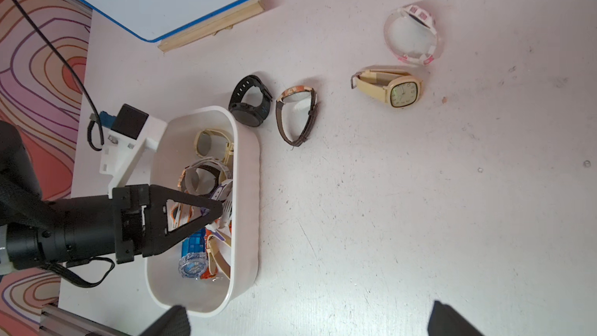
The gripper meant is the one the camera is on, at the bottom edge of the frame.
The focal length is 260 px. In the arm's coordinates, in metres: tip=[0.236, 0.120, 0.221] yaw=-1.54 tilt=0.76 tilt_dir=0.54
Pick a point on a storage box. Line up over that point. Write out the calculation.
Storage box: pixel (249, 189)
Where the gripper would land: (398, 255)
Error right in the image ≈ -0.184 m
Error up in the image ≈ 0.073 m
Image right, in the arm's axes = (cos(yaw), sin(yaw)) = (cos(-1.54), sin(-1.54)) = (0.031, -1.000)
Image up, in the arm's axes = (-sin(yaw), cos(yaw)) = (1.000, 0.031)
Move = error right · image right + error up · image up = -0.184 · (0.031, -1.000) + 0.073 · (1.000, 0.031) = (0.067, 0.186) m
Goal = tip + move = (0.236, 0.120) + (0.067, 0.186) = (0.303, 0.306) m
Distance to move = √(0.067² + 0.186²) = 0.198 m
Lined up to begin with (within 0.02 m)? 0.198 ≥ 0.02, so no
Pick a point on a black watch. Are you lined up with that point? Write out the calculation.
Black watch: pixel (250, 107)
Where the gripper would land: (398, 255)
Error right in the image ≈ -0.181 m
Error up in the image ≈ 0.178 m
Image right, in the arm's axes = (cos(yaw), sin(yaw)) = (cos(-1.54), sin(-1.54)) = (0.031, -1.000)
Image up, in the arm's axes = (-sin(yaw), cos(yaw)) = (1.000, 0.031)
Move = error right · image right + error up · image up = -0.181 · (0.031, -1.000) + 0.178 · (1.000, 0.031) = (0.172, 0.187) m
Goal = tip + move = (0.236, 0.120) + (0.172, 0.187) = (0.408, 0.307) m
Distance to move = √(0.172² + 0.187²) = 0.254 m
Lined up (within 0.02 m)? 0.254 ≥ 0.02, so no
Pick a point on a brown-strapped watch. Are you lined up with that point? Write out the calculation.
Brown-strapped watch: pixel (297, 115)
Where the gripper would land: (398, 255)
Error right in the image ≈ -0.126 m
Error up in the image ≈ 0.170 m
Image right, in the arm's axes = (cos(yaw), sin(yaw)) = (cos(-1.54), sin(-1.54)) = (0.031, -1.000)
Image up, in the arm's axes = (-sin(yaw), cos(yaw)) = (1.000, 0.031)
Move = error right · image right + error up · image up = -0.126 · (0.031, -1.000) + 0.170 · (1.000, 0.031) = (0.166, 0.131) m
Goal = tip + move = (0.236, 0.120) + (0.166, 0.131) = (0.402, 0.251) m
Distance to move = √(0.166² + 0.131²) = 0.211 m
Lined up (within 0.02 m)? 0.211 ≥ 0.02, so no
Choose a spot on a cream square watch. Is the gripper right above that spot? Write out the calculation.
Cream square watch: pixel (391, 90)
Where the gripper would land: (398, 255)
Error right in the image ≈ 0.005 m, ignoring height (the point only appears left of the landing spot because of the viewpoint)
Error up in the image ≈ 0.166 m
Image right, in the arm's axes = (cos(yaw), sin(yaw)) = (cos(-1.54), sin(-1.54)) = (0.031, -1.000)
Image up, in the arm's axes = (-sin(yaw), cos(yaw)) = (1.000, 0.031)
Move = error right · image right + error up · image up = 0.005 · (0.031, -1.000) + 0.166 · (1.000, 0.031) = (0.166, 0.000) m
Goal = tip + move = (0.236, 0.120) + (0.166, 0.000) = (0.402, 0.120) m
Distance to move = √(0.166² + 0.000²) = 0.166 m
Lined up (within 0.02 m)? 0.166 ≥ 0.02, so no
